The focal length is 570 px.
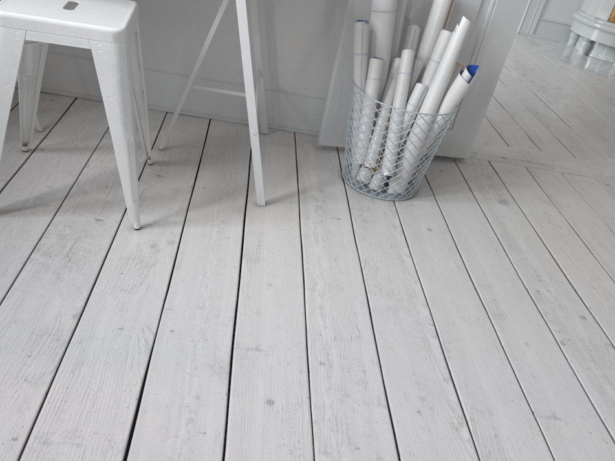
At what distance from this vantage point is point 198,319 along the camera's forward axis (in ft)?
4.45

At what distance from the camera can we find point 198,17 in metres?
2.13

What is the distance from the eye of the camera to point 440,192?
7.13ft

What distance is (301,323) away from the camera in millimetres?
1413

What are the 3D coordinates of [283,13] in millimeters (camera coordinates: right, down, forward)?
(-89, -808, 2136)

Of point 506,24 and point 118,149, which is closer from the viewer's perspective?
point 118,149

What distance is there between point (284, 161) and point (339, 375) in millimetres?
1047

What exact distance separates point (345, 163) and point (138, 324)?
1055mm

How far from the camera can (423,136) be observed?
188cm

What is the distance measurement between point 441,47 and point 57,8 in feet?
3.92

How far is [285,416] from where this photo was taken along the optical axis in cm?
117

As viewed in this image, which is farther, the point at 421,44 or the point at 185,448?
the point at 421,44

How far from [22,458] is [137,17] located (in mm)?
1133

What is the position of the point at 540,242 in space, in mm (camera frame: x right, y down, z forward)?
(813, 41, 1994)

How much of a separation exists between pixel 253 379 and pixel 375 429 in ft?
0.91

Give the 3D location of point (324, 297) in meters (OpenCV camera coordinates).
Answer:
(0.04, 0.18, 1.51)

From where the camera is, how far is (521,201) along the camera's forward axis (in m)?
2.24

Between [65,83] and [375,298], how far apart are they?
1.53 metres

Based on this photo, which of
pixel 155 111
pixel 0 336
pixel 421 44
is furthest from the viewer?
pixel 155 111

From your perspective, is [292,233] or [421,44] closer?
[292,233]

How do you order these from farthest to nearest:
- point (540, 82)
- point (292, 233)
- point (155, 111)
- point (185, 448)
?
point (540, 82), point (155, 111), point (292, 233), point (185, 448)

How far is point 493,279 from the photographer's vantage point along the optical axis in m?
1.74

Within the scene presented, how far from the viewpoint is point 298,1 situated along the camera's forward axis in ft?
6.94
